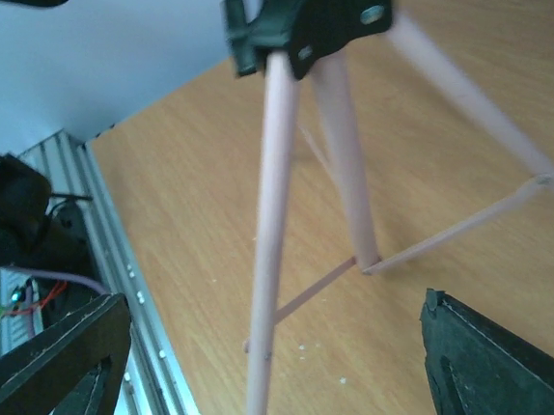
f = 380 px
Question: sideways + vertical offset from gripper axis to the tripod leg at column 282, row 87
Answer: 0.3 centimetres to the right, then 3.9 centimetres up

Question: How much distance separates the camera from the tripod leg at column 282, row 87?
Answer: 15.3 centimetres

